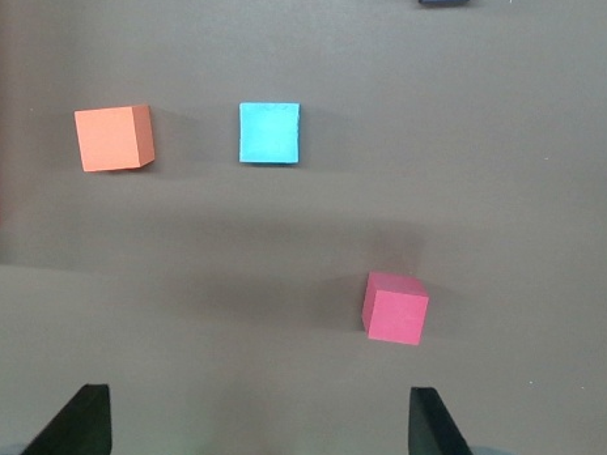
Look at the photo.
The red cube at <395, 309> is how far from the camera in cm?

Its depth is about 56.4 centimetres.

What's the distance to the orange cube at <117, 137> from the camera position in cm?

The depth is 51.2 centimetres.

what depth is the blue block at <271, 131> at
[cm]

51.4 centimetres, roughly.

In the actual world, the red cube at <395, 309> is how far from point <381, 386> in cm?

It comes to 14.5 centimetres.

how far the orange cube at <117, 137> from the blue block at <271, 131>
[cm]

About 15.8 centimetres, straight-line.

